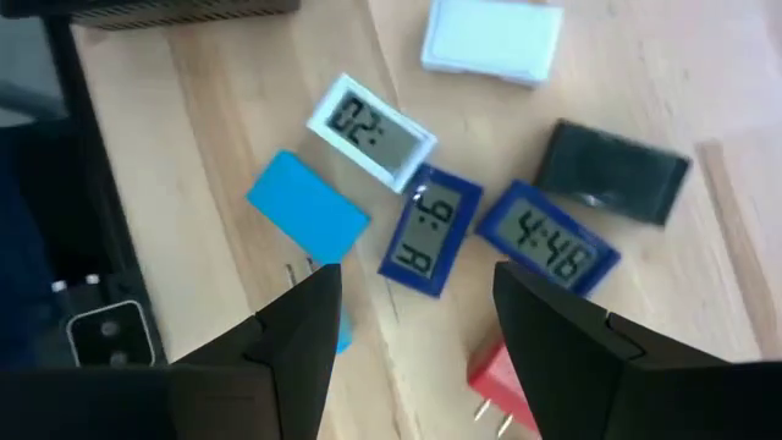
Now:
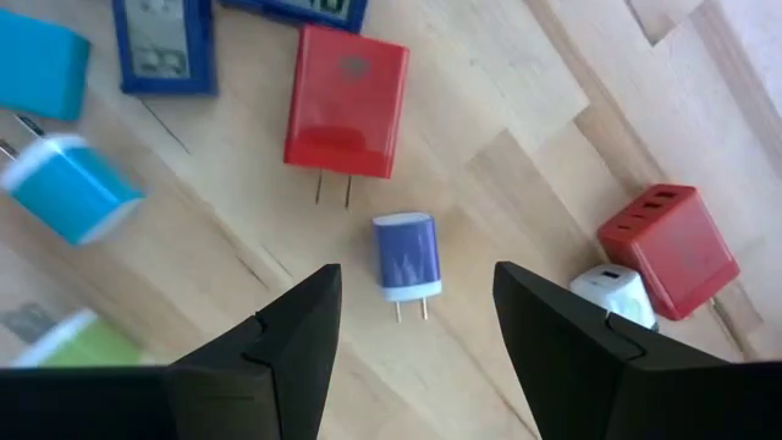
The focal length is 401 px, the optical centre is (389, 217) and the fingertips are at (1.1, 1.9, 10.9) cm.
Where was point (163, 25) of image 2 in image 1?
[427, 235]
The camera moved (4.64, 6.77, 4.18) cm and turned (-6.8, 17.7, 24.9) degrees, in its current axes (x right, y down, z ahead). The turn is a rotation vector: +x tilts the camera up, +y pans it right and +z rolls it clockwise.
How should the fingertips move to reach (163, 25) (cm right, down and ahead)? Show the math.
Match in image 1: (427, 235)
Lens distortion: small
Without the rotation = (427, 235) rotated by (6.8, -17.7, -24.9) degrees = (299, 197)
Disparity in y = 197 - 25 = 172 px
Pixels from centre = 197 - 217 = -20 px
Depth = (focal length * move down - pixels from centre * move ahead) / disparity = (401 * 6.77 - (-20) * 4.18) / 172 = (2714.77 - (-83.6)) / 172 = 2798.37 / 172 = 16.3 cm
Right of the camera: about -9.4 cm
Down from the camera: about -7.9 cm
Offset = (right, down, depth) - fingertips = (-9.4, -7.9, 16.3) - (1.1, 1.9, 10.9) = (-10.5, -9.8, 5.4) cm
Is that point where the fingertips would close? no
